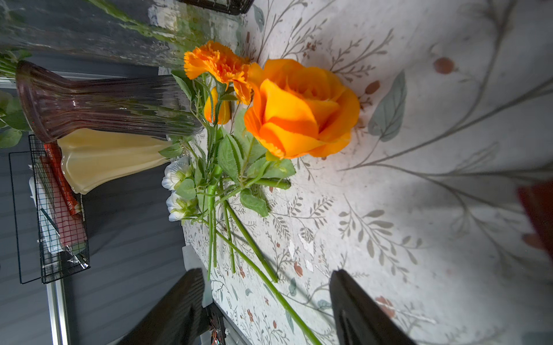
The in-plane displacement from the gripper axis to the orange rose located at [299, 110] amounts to 15 mm to the right and 69 mm up.
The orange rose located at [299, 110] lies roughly 79 mm from the fingertips.
